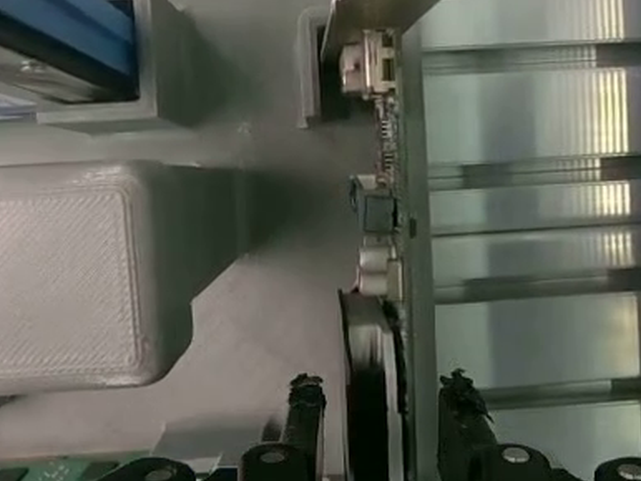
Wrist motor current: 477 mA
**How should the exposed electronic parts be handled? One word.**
Gently

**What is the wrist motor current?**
The wrist motor current is 477 mA.

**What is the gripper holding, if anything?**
Nothing firmly; a circuit board is between its fingers

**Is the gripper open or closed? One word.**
Open

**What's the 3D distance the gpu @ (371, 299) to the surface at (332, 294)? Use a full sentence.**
As the crow flies, the gpu @ (371, 299) to the surface at (332, 294) is 6.8 centimeters.

